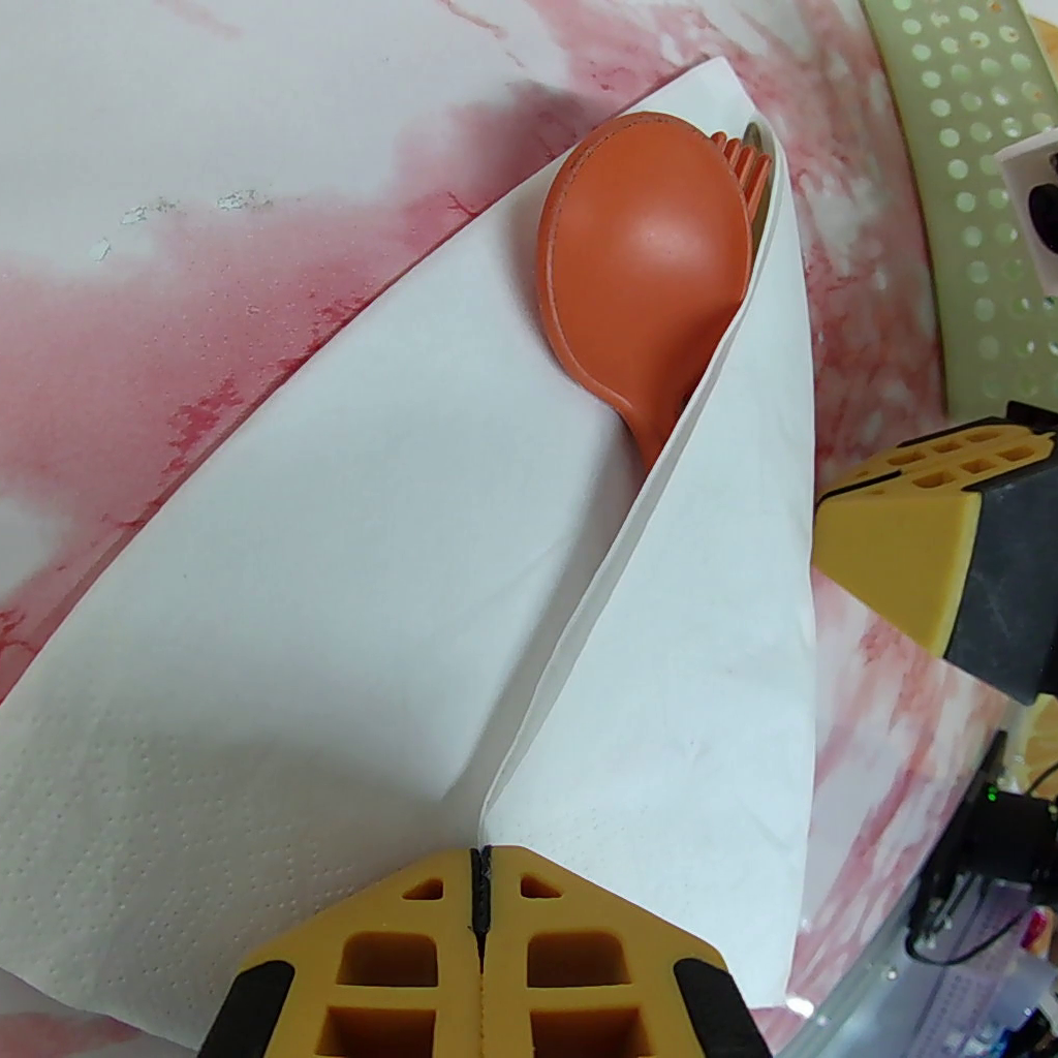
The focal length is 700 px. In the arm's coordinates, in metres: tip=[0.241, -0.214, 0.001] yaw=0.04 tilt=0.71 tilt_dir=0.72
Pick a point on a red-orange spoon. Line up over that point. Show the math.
Red-orange spoon: pixel (646, 270)
Where the gripper would land: (440, 852)
Gap right in the picture ≈ 0.027 m
Gap up in the picture ≈ 0.084 m
Picture right, in the arm's axes = (cos(yaw), sin(yaw)) = (cos(0.04), sin(0.04)) = (0.999, 0.040)
Picture up, in the arm's axes = (-sin(yaw), cos(yaw)) = (-0.040, 0.999)
Move = gap right · picture right + gap up · picture up = 0.027 · (0.999, 0.040) + 0.084 · (-0.040, 0.999) = (0.024, 0.085) m
Goal = tip + move = (0.241, -0.214) + (0.024, 0.085) = (0.265, -0.129) m
Length of the move = √(0.024² + 0.085²) = 0.088 m
Lined up already (within 0.02 m)? 0.088 ≥ 0.02, so no
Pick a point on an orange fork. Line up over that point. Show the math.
Orange fork: pixel (746, 164)
Where the gripper would land: (440, 852)
Gap right in the picture ≈ 0.053 m
Gap up in the picture ≈ 0.111 m
Picture right, in the arm's axes = (cos(yaw), sin(yaw)) = (cos(0.04), sin(0.04)) = (0.999, 0.040)
Picture up, in the arm's axes = (-sin(yaw), cos(yaw)) = (-0.040, 0.999)
Move = gap right · picture right + gap up · picture up = 0.053 · (0.999, 0.040) + 0.111 · (-0.040, 0.999) = (0.049, 0.113) m
Goal = tip + move = (0.241, -0.214) + (0.049, 0.113) = (0.290, -0.101) m
Length of the move = √(0.049² + 0.113²) = 0.123 m
Lined up already (within 0.02 m)? 0.123 ≥ 0.02, so no
